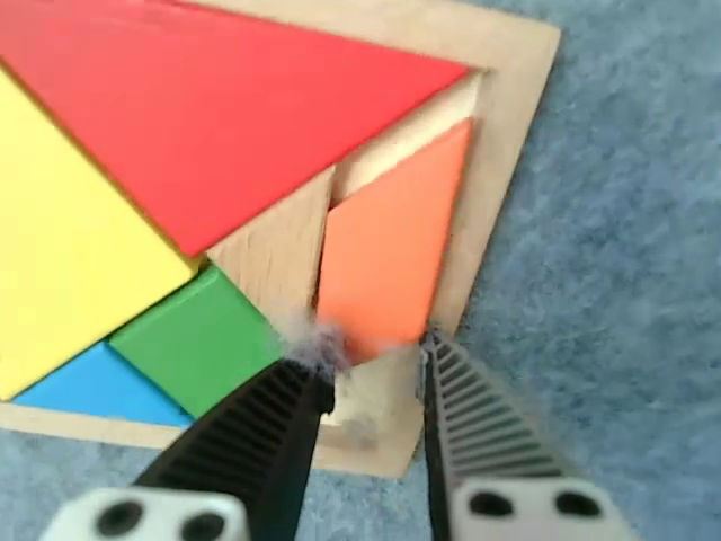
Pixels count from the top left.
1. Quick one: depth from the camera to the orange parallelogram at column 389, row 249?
0.105 m
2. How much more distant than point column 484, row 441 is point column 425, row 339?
0.027 m
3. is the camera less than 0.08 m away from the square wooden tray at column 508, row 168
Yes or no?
no
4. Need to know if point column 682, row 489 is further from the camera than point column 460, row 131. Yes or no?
yes
